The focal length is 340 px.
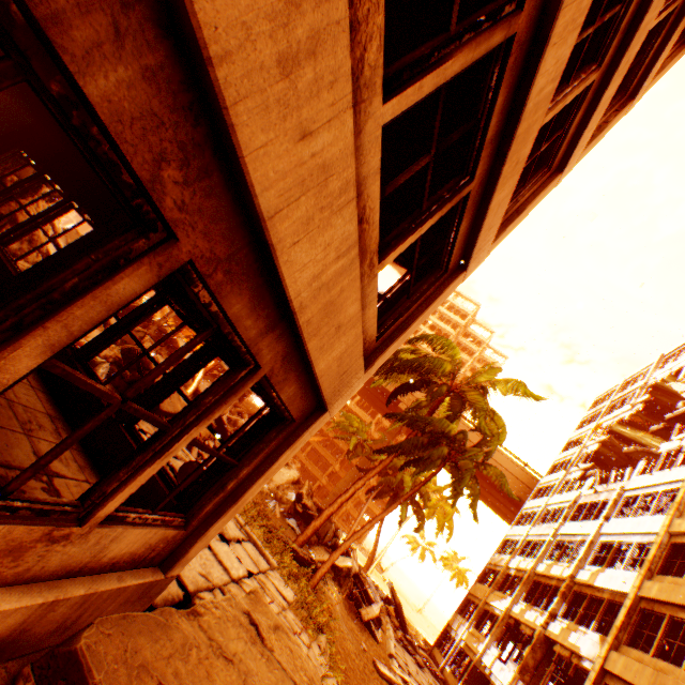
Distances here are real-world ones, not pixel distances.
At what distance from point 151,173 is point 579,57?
5308 mm

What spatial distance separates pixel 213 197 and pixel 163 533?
10.4 feet

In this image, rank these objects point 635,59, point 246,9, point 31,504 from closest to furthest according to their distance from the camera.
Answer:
point 246,9 → point 31,504 → point 635,59

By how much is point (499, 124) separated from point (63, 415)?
610 centimetres

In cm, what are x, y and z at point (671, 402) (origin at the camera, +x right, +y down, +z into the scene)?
(2688, 494, 2797)

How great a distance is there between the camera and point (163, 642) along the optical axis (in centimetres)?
260

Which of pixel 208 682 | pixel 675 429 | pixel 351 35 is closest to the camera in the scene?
pixel 351 35

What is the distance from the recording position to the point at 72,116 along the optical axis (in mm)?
1110

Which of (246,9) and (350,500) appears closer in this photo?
(246,9)

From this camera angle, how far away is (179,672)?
8.19 ft

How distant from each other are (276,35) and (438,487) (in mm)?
45515

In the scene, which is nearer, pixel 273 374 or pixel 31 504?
pixel 31 504

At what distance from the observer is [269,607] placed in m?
4.81

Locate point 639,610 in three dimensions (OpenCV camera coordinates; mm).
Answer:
(11382, 10274, 13125)

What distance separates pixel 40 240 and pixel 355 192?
12.4 metres

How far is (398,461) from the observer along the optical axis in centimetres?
3198

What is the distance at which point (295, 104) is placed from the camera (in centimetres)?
146

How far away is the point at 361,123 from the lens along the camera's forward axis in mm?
1994

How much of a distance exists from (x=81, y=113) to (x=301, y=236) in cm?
107

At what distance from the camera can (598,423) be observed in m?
30.8

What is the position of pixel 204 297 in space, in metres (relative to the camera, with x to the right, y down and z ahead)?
(-0.79, -0.26, 1.97)

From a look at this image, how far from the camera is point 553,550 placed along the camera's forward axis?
22219mm

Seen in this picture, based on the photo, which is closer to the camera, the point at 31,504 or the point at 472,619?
the point at 31,504
